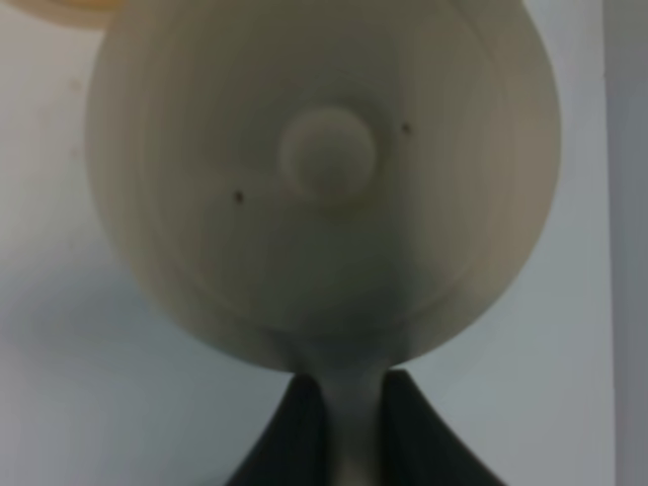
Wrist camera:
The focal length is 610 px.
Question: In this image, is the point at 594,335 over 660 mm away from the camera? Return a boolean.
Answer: false

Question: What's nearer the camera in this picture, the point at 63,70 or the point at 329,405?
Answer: Should be the point at 329,405.

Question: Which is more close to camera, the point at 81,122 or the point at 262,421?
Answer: Going with the point at 81,122.

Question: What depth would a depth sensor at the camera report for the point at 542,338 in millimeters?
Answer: 314 mm or so.

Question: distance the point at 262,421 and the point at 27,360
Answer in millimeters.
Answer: Just about 86 mm.

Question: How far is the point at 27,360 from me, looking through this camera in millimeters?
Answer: Around 169 mm.

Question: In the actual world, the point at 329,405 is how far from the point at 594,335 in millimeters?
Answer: It comes to 286 mm.

